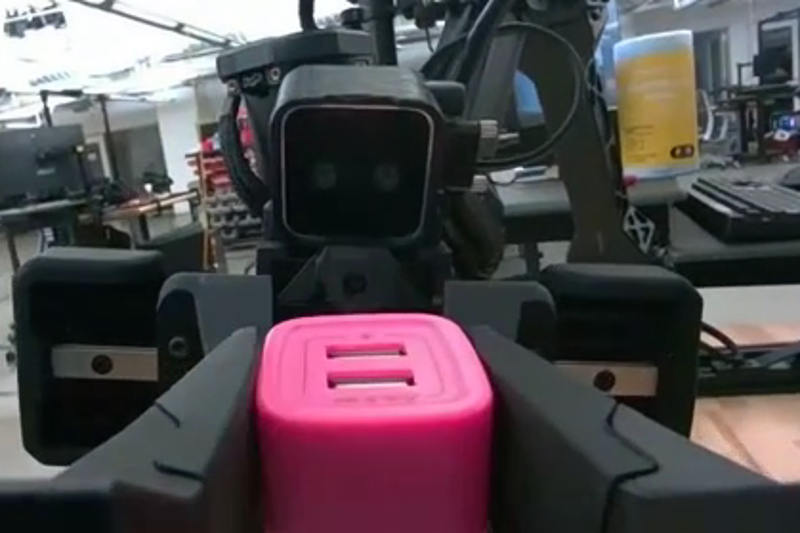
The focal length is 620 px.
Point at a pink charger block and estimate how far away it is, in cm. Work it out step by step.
Pixel: (373, 386)
Edges: (260, 447), (489, 447)
Size in pixels = 489 - 260 = 229 px
Actual size ≈ 2.8 cm
Distance from the camera = focal length * actual size / size in pixels = 620 * 2.8 / 229 = 7.6 cm
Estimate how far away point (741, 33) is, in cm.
449.1
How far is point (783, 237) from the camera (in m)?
0.782
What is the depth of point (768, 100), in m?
4.440
